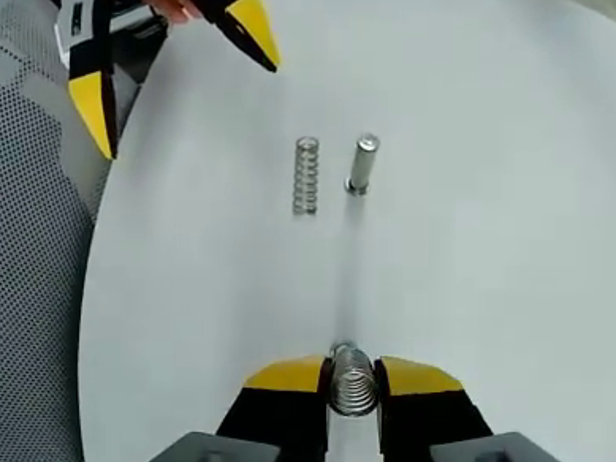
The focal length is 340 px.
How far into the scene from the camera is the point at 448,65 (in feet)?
0.903

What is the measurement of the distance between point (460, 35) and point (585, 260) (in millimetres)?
262

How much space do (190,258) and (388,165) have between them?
0.152m

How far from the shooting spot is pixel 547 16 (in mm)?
310

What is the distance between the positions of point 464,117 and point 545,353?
20.2cm

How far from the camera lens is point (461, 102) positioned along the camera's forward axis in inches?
10.22

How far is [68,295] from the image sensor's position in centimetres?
22.3

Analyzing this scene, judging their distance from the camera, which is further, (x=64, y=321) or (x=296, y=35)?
(x=296, y=35)

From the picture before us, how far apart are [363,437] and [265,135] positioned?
0.713ft

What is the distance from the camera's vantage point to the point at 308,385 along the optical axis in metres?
0.092

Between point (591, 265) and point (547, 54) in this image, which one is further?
point (547, 54)

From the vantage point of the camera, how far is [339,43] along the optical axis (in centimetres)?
28.3

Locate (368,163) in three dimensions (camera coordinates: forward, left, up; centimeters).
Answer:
(19.4, -3.5, 4.0)

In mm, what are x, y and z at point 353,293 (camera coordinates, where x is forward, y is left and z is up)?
(202, -28, -38)

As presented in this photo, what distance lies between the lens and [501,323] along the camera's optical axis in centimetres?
19.3

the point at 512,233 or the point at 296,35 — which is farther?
the point at 296,35

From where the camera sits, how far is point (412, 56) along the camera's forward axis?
278 mm
